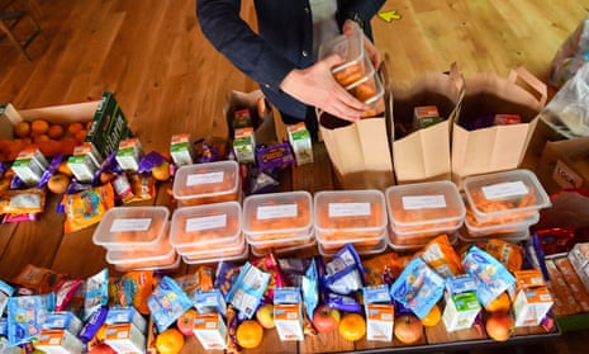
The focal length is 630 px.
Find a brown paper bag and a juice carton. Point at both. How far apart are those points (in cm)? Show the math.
Brown paper bag: at (495, 137), depth ≈ 134.2 cm
Juice carton: at (379, 314), depth ≈ 125.7 cm
Difference across the image ≈ 44.3 cm
Depth difference = 134.2 - 125.7 = 8.5 cm
Distance = √(difference across the image² + depth difference²) = √(44.3² + 8.5²) = 45.1 cm
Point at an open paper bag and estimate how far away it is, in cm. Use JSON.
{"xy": [431, 138], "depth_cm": 135.9}
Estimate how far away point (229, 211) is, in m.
1.46
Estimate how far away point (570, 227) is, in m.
1.72
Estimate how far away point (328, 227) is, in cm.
137.0
